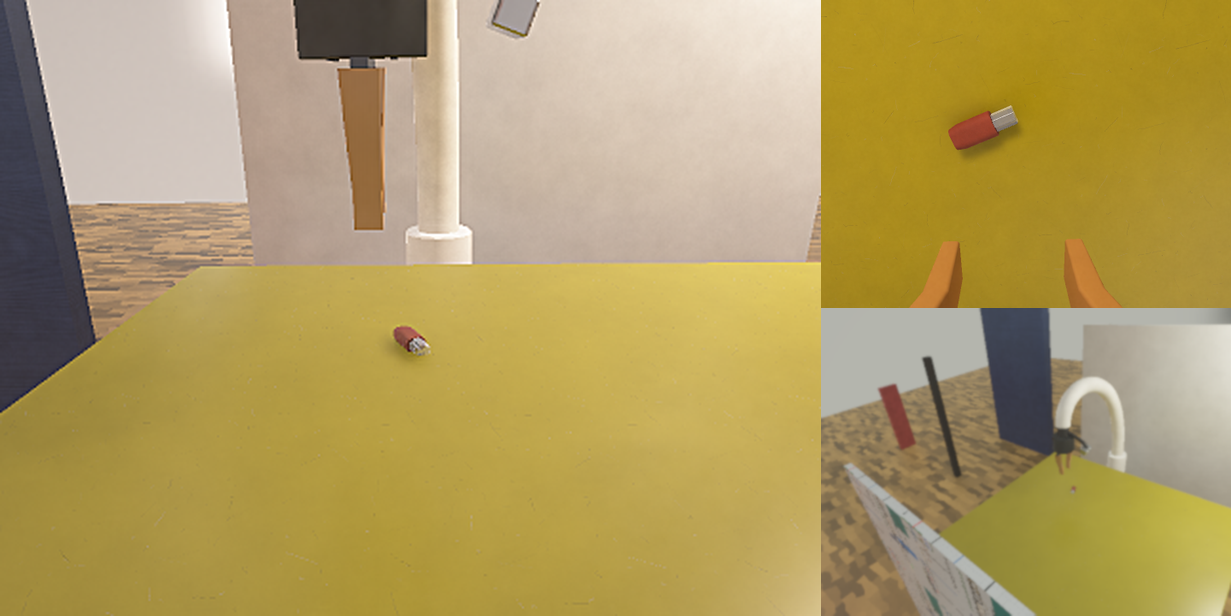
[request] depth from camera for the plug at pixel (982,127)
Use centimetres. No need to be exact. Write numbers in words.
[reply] Twenty-three centimetres.
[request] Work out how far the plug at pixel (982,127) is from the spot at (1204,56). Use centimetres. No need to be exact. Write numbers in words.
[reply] Fifteen centimetres.
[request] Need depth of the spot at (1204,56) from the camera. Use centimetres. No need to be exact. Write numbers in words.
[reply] Twenty-two centimetres.
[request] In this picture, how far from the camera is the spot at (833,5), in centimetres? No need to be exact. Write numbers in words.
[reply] Twenty-one centimetres.
